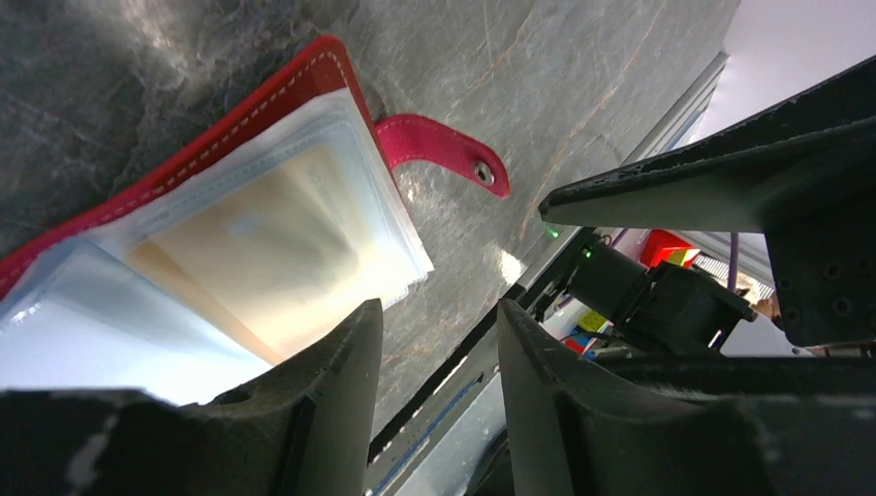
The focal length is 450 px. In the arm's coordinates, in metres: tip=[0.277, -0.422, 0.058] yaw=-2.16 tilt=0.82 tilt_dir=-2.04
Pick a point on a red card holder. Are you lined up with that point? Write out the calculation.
Red card holder: pixel (414, 138)
Spot straight below the gripper: (386, 265)
Error right in the image ≈ 0.025 m
Error up in the image ≈ 0.037 m
Image right, in the arm's axes = (cos(yaw), sin(yaw)) = (cos(-2.16), sin(-2.16)) = (-0.556, -0.831)
Image up, in the arm's axes = (-sin(yaw), cos(yaw)) = (0.831, -0.556)
Move = error right × image right + error up × image up = 0.025 × (-0.556, -0.831) + 0.037 × (0.831, -0.556) = (0.017, -0.041) m
New position = tip + move = (0.277, -0.422) + (0.017, -0.041) = (0.294, -0.463) m
Distance to move = √(0.017² + (-0.041)²) = 0.044 m
Lined up (within 0.02 m)? 0.044 ≥ 0.02, so no
